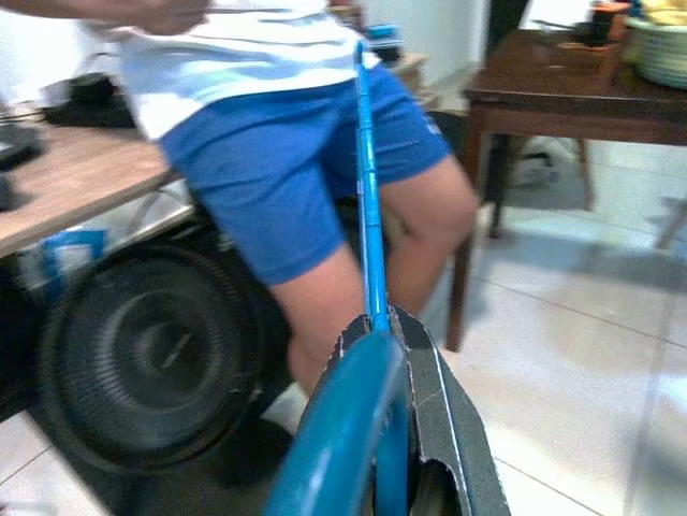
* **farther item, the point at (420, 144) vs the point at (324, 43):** The point at (420, 144)
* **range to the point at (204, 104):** 20 in
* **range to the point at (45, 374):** 22 in
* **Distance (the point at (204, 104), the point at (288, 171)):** 5 in
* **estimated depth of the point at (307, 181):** 22 in
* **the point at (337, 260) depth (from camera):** 22 in
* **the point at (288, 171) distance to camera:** 21 in
